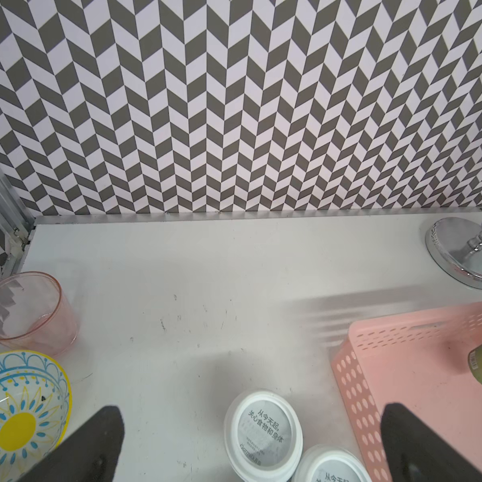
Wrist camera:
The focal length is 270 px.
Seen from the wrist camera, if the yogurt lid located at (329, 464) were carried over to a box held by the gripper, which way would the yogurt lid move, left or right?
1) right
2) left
2) left
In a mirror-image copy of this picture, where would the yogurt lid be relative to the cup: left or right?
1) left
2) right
1) left
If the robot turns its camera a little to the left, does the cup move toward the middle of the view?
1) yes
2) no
1) yes
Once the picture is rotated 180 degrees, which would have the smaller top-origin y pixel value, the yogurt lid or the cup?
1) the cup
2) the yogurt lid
2) the yogurt lid
